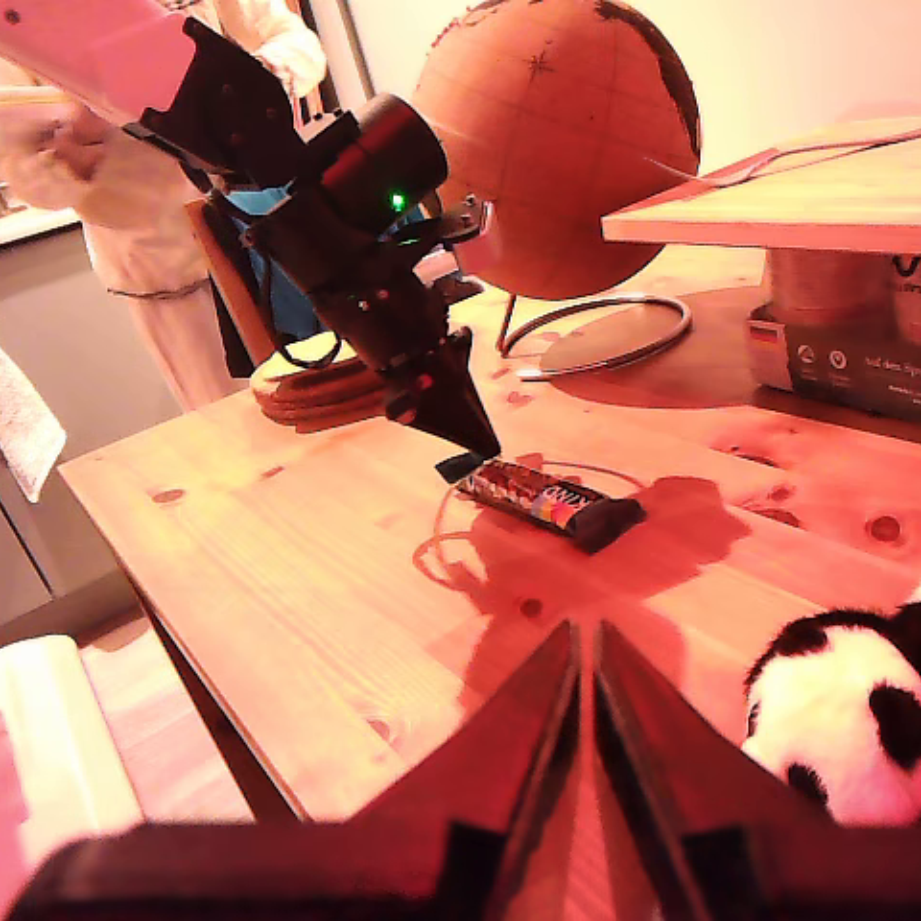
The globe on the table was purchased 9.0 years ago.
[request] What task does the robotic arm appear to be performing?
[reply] Grasping a snack bar
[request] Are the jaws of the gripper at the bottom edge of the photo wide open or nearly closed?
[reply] The jaws are nearly closed, with their tips almost touching.
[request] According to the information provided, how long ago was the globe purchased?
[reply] The globe was purchased 9.0 years ago.
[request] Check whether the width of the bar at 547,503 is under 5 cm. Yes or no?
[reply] Yes
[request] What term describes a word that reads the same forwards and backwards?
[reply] Such a word is called a palindrome.
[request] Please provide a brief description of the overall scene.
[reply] A black robotic arm reaches down towards a wrapped snack bar on a light wooden table, while the jaws of another gripper appear in the foreground. A globe on a metal stand, a black-and-white plush toy and a raised wooden board are also on the table. A person in light clothing stands in the background, and the image has a strong reddish tint.
